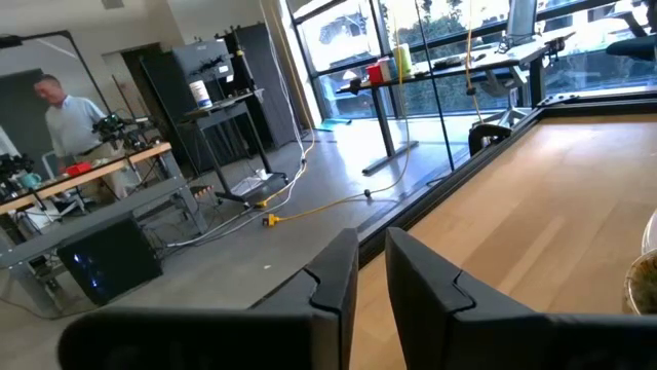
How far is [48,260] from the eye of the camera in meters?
2.41

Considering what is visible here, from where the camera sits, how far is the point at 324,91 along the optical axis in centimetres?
468.0

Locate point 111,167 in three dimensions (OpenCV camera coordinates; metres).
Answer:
(-1.104, -0.109, 1.652)

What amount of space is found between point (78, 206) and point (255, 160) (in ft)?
7.04

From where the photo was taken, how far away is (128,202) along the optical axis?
7.587 ft

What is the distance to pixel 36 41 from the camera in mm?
3306

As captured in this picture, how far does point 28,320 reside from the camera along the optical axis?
91.48 inches

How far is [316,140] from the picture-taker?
15.666 ft

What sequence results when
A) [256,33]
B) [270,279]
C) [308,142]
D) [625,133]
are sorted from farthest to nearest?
[308,142]
[256,33]
[270,279]
[625,133]

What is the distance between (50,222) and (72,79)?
2.08m

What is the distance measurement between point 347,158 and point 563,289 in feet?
11.09

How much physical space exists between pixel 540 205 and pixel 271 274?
1781 millimetres

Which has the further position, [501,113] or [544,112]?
[501,113]

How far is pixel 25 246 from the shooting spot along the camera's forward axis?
2034 mm

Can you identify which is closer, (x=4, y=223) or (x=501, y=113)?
(x=4, y=223)

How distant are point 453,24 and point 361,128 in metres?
1.78

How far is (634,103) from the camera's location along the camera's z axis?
60.0cm

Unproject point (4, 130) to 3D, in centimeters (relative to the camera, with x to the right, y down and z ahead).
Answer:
(-282.2, -50.6, 284.2)

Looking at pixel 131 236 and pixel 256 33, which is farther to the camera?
pixel 256 33

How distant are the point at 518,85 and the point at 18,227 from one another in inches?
148.15

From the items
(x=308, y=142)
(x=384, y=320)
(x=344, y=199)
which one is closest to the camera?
(x=384, y=320)

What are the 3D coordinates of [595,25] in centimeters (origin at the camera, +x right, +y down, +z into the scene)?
(205.9, -127.2, 256.0)

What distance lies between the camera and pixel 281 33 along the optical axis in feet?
14.50
